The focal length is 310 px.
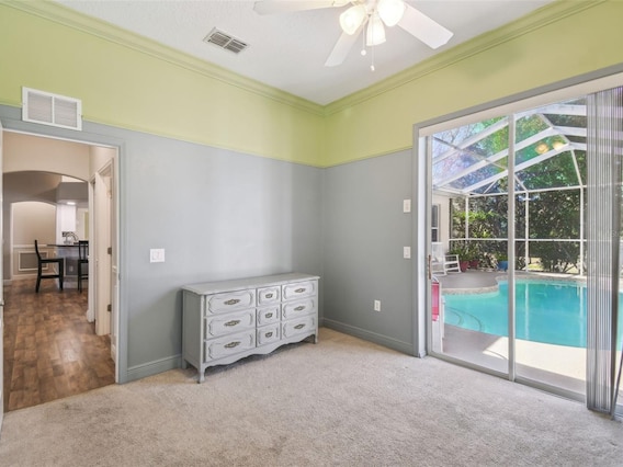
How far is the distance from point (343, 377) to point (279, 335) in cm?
84

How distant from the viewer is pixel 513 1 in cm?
244

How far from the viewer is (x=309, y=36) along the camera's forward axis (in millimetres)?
2771

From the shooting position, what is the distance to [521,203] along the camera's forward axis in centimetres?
292

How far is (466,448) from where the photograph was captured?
77.8 inches

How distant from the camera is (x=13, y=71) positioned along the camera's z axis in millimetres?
2216

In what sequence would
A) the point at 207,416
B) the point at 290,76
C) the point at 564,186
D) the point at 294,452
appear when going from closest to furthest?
the point at 294,452, the point at 207,416, the point at 564,186, the point at 290,76

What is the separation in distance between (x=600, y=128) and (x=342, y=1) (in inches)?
83.2

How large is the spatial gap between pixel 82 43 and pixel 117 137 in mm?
778

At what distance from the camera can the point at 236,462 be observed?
1808mm

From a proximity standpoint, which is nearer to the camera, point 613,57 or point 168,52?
point 613,57

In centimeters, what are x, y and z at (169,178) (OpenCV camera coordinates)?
(-140, -55, 299)

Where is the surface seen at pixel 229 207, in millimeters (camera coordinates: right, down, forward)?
(-930, -291, 3460)

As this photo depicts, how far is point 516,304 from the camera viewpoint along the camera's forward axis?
2.89 m

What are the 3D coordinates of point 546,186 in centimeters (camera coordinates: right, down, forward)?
(205, -41, 281)

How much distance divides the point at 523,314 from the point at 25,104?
14.6 ft

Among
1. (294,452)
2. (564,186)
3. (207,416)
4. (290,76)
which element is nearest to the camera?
(294,452)

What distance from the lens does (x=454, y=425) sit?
2205 mm

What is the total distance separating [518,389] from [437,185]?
204 centimetres

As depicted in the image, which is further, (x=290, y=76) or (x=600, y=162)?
(x=290, y=76)

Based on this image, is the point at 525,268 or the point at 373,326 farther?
the point at 373,326

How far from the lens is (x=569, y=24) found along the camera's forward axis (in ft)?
8.14

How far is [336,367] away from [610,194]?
2635mm
